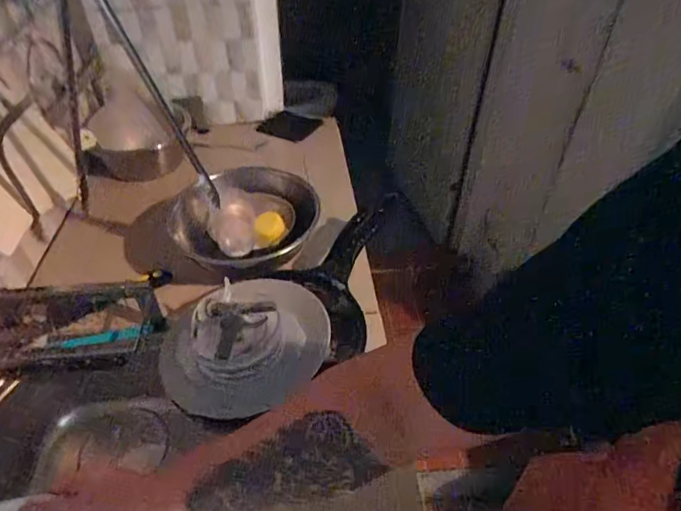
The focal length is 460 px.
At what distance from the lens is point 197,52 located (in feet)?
3.34

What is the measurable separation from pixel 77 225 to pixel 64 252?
0.06 metres

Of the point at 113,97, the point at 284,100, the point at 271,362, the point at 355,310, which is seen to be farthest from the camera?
the point at 284,100

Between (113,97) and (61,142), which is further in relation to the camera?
(113,97)

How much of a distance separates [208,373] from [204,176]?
0.27 meters

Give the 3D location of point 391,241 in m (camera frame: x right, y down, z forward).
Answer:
(0.075, -0.020, 0.696)

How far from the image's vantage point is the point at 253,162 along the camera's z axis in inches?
43.94

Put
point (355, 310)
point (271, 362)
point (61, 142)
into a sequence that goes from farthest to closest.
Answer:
point (61, 142), point (355, 310), point (271, 362)

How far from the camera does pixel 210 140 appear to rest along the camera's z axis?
3.486 ft

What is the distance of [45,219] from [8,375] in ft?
0.92

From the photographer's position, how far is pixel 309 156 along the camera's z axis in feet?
3.56

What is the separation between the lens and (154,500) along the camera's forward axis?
1.234 feet

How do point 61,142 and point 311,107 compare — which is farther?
point 311,107

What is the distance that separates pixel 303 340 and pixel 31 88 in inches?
27.33

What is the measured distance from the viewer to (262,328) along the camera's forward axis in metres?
0.58

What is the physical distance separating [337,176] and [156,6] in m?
0.55

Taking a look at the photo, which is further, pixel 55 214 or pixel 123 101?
pixel 123 101

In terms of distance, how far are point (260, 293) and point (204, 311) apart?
80 millimetres

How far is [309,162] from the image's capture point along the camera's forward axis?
3.617 feet

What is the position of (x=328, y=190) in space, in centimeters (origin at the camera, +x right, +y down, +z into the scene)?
(-3.2, -16.3, 116.1)

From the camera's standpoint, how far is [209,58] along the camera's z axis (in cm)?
104.2

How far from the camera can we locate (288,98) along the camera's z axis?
4.898 feet

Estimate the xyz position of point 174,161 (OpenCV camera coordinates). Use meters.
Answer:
(-0.344, -0.194, 0.927)
